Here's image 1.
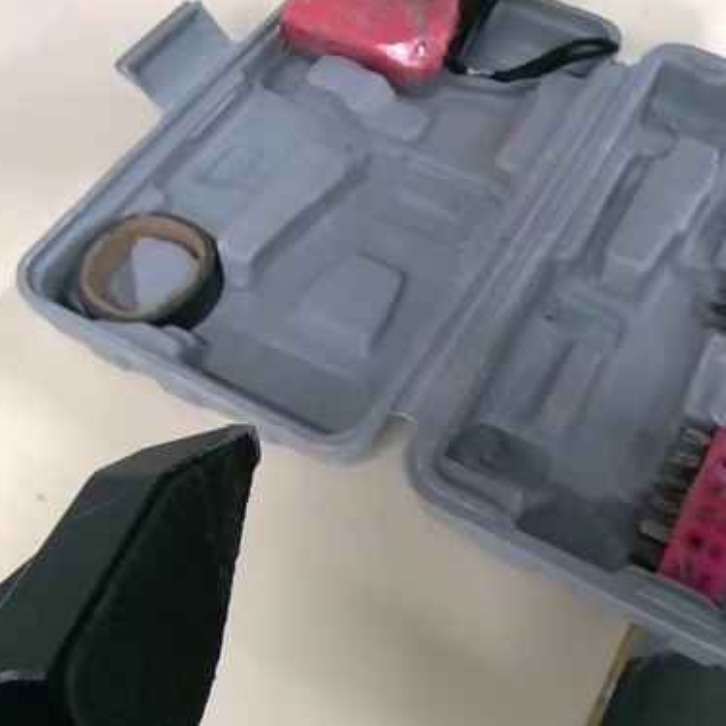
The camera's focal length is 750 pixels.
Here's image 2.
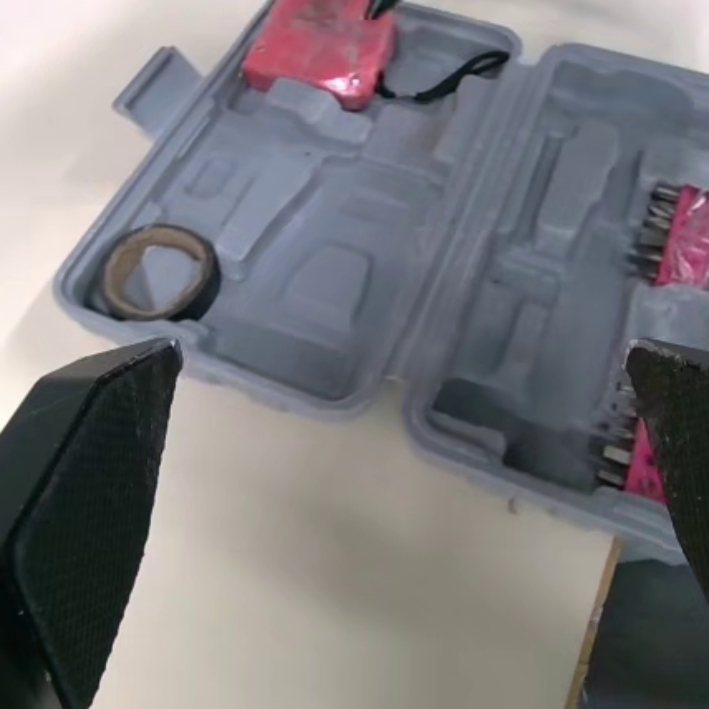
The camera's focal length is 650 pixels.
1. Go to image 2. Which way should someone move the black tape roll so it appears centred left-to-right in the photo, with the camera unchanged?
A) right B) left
A) right
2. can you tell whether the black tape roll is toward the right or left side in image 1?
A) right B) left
B) left
